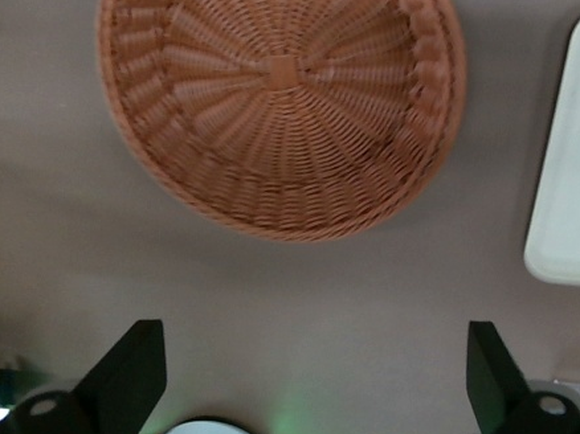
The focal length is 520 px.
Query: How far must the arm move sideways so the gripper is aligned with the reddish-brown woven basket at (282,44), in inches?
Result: 2.0 inches left
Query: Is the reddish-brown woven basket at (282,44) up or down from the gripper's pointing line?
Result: up
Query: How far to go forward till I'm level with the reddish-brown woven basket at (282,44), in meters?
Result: 0.291 meters
